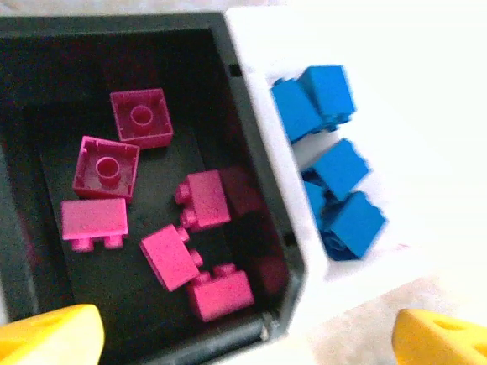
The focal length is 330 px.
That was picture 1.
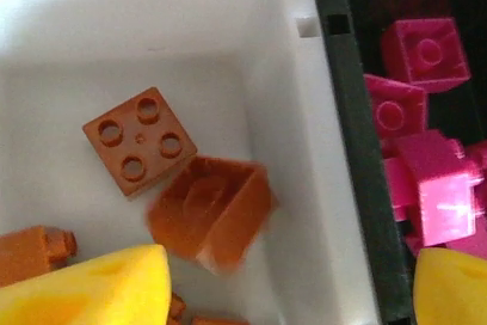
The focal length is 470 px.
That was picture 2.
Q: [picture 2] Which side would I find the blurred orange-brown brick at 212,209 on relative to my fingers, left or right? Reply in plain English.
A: To bring the tool in line with the blurred orange-brown brick at 212,209, nudge it left.
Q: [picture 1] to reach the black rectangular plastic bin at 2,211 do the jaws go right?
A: No.
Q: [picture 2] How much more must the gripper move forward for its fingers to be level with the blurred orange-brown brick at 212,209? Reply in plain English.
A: Only counting the approach direction, the blurred orange-brown brick at 212,209 is forward of the fingertip plane by 5.2 cm.
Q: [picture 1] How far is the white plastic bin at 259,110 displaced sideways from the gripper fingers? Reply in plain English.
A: The left/right displacement of the white plastic bin at 259,110 relative to the tool tip is 0.6 cm right.
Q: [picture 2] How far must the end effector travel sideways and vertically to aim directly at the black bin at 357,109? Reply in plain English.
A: Centering the claw on the black bin at 357,109 means moving it 1.9 cm right and 0.7 cm up.
